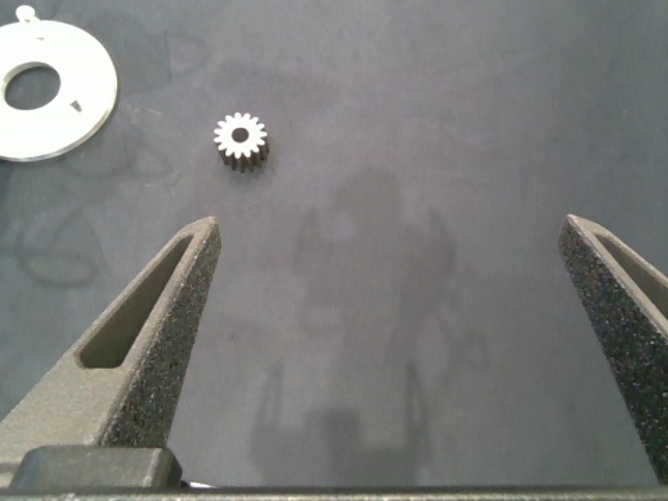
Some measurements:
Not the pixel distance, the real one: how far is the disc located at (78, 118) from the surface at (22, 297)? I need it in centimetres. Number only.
15.4
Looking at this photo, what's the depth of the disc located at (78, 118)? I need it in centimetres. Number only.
39.0
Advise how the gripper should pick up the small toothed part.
Grip it gently by opposite sides
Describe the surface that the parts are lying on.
A flat, dark grey surface
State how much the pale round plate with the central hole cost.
I can't tell its cost from the photo.
